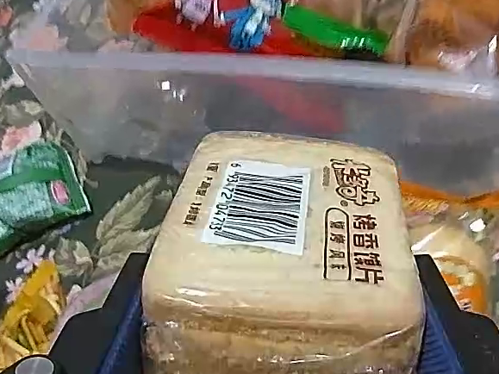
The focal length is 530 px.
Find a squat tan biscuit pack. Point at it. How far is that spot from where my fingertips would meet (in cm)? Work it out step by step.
Where the fingertips would meet: at (279, 286), depth ~ 12.9 cm
Squat tan biscuit pack: at (283, 258), depth ~ 9.8 cm
Ahead = object depth - fingertip depth = 9.8 - 12.9 = -3.1 cm
Right of the fingertips ~ 0.1 cm
Down from the fingertips ~ -1.4 cm
Total distance = sqrt(ahead**2 + right**2 + down**2) = sqrt((-3.1)**2 + 0.1**2 + (-1.4)**2) = 3.4 cm
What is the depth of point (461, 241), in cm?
14.7
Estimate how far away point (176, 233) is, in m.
0.10
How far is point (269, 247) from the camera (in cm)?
10.1
